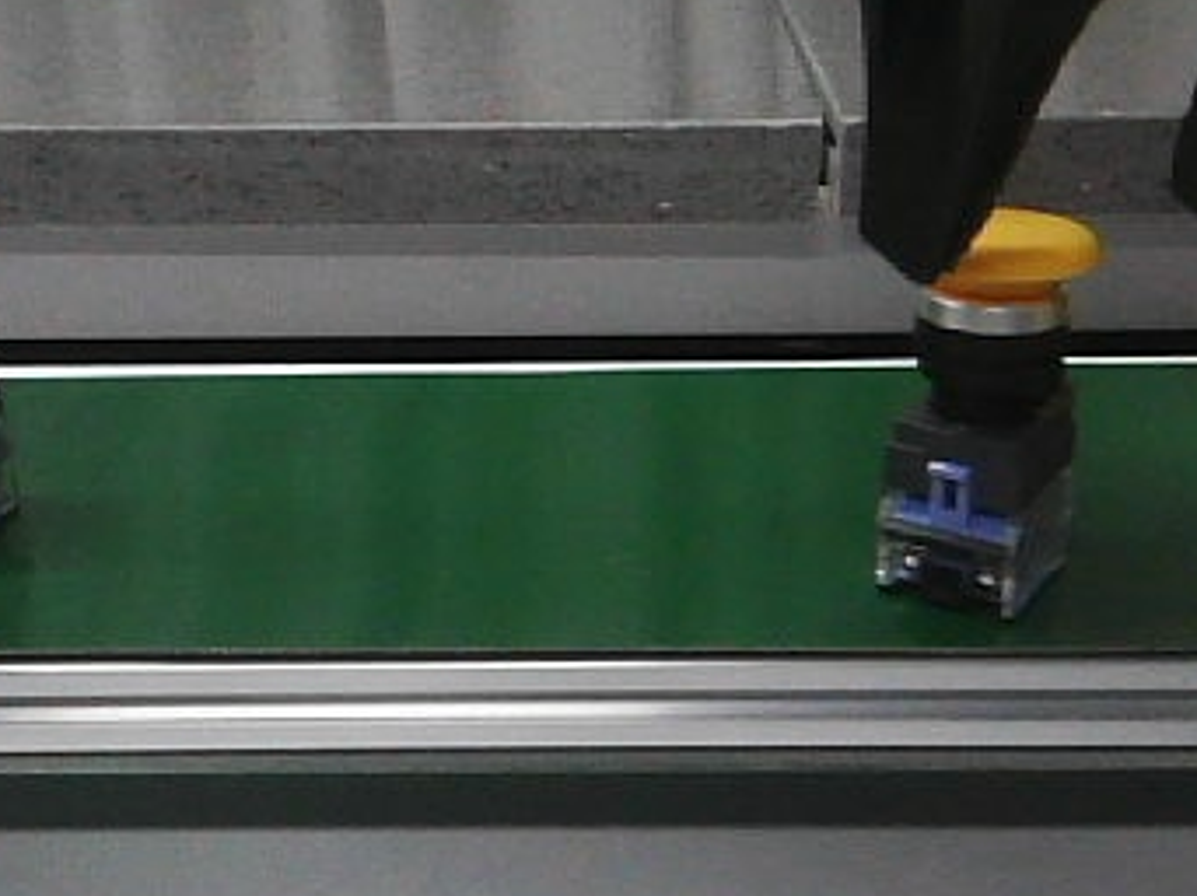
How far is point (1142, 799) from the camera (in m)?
0.405
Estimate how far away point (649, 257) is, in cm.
68.1
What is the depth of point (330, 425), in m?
0.444
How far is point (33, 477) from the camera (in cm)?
41.7
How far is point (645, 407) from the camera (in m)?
0.450
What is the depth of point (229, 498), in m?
0.404
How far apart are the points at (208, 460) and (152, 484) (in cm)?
1.9
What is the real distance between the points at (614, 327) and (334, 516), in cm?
31.3
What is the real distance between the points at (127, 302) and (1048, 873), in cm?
45.0
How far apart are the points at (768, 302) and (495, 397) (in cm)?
25.3
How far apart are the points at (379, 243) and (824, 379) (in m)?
0.275
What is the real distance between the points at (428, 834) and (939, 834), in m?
0.117
